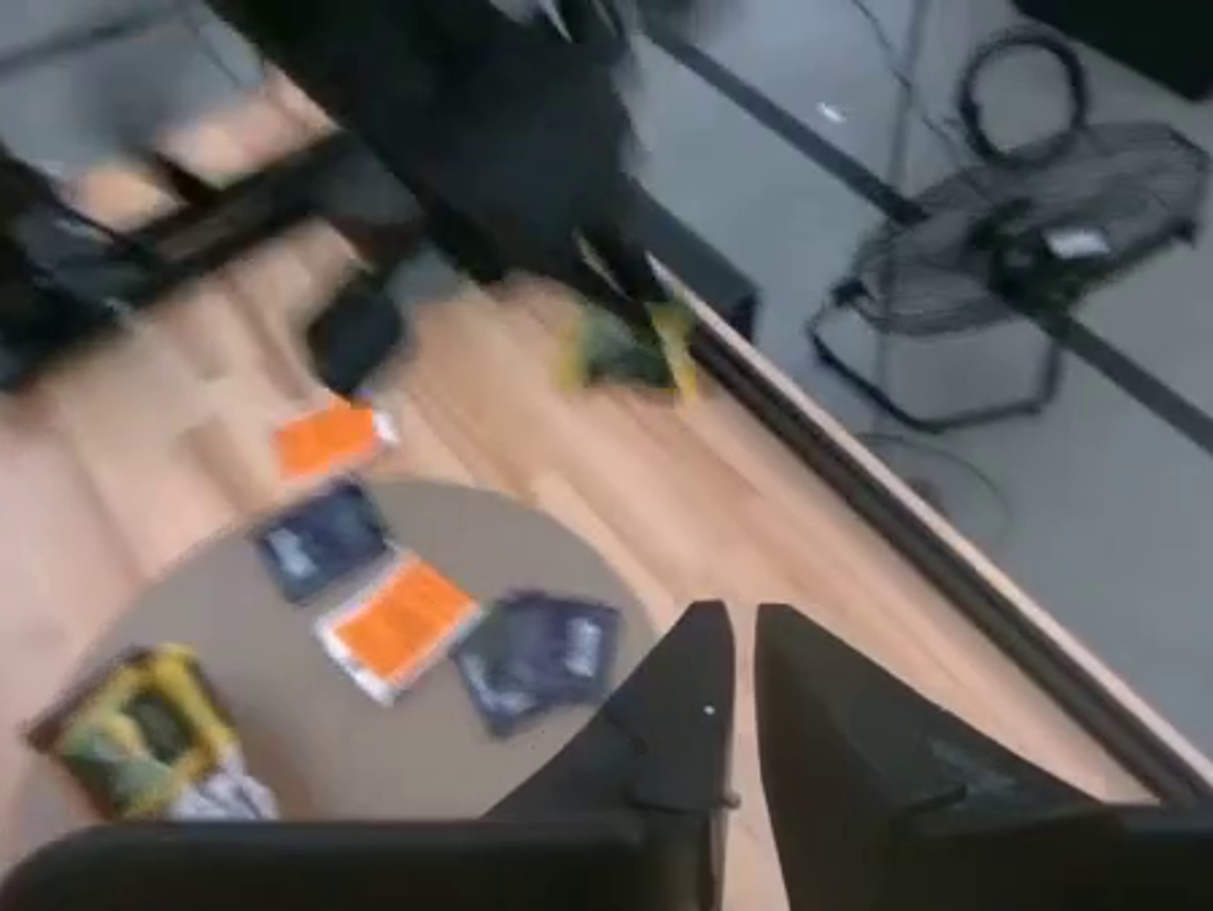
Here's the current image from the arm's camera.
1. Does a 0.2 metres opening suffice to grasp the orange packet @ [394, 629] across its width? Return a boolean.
True
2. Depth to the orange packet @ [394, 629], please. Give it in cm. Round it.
About 53 centimetres
